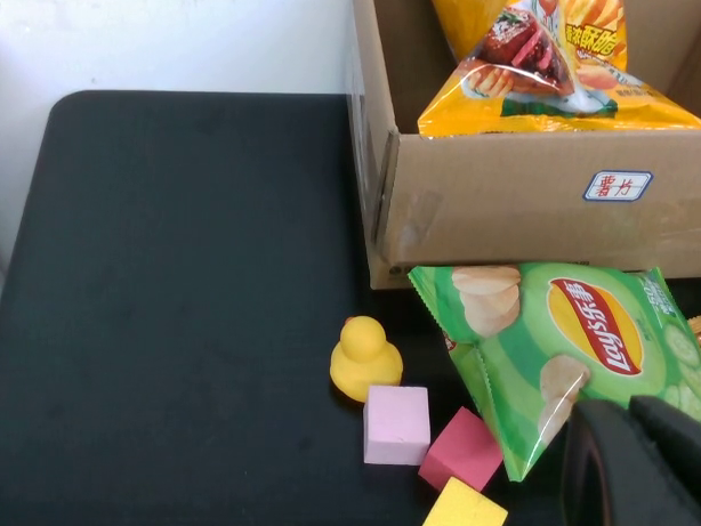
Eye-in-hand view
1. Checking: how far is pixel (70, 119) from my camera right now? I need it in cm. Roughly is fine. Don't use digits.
Fifty-nine centimetres.
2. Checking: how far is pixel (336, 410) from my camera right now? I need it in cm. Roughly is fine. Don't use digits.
Forty-four centimetres.
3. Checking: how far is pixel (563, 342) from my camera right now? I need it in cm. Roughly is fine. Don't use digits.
Thirty-eight centimetres.
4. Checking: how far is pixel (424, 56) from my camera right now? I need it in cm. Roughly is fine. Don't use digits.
Fifty-eight centimetres.
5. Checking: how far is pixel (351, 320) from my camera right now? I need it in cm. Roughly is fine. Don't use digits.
Forty-four centimetres.
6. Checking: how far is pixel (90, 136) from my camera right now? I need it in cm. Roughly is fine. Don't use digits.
Fifty-eight centimetres.
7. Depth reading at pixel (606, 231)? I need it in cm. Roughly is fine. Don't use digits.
Forty-six centimetres.
